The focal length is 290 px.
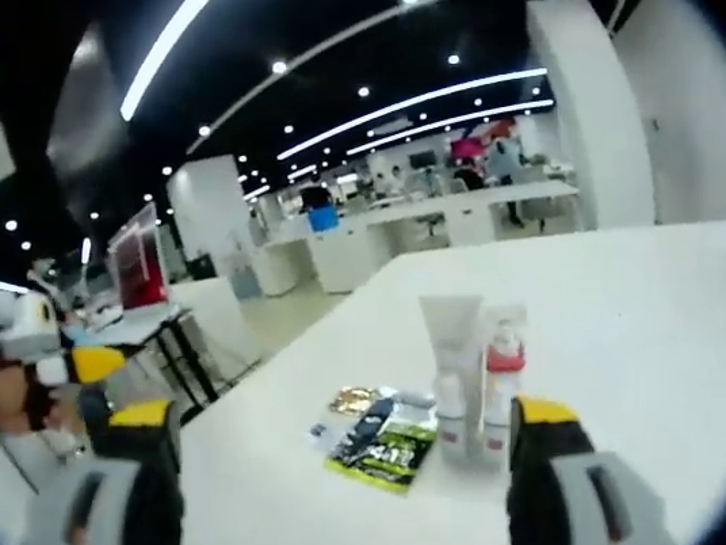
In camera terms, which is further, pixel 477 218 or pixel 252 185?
pixel 252 185

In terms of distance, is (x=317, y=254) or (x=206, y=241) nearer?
(x=317, y=254)

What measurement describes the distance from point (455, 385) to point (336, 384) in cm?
28.1

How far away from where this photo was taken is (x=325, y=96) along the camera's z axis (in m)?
3.72

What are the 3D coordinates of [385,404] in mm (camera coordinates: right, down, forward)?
(35, 191, 380)

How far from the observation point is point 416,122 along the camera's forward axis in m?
5.40

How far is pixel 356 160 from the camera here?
5.76 metres

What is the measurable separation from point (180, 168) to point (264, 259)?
2.24 meters

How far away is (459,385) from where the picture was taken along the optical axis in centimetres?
23.1

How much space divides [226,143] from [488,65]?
4.51 metres

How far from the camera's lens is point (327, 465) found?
11.47 inches

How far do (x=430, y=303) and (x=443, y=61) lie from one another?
14.370 ft

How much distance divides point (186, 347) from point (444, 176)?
5.25 meters

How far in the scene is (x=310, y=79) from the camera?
10.153ft

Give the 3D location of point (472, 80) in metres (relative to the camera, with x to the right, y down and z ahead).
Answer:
(1.892, -3.218, 3.718)

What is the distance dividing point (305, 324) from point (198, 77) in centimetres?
288.9

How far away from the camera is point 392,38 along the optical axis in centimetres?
250.1

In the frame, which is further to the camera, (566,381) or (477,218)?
(477,218)

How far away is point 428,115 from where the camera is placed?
209.75 inches

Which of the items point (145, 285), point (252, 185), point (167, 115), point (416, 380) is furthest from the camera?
point (252, 185)

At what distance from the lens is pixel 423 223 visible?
4.26 m

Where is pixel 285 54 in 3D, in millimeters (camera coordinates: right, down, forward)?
(-791, -2364, 2312)

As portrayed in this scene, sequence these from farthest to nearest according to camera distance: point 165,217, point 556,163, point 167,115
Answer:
point 165,217, point 556,163, point 167,115
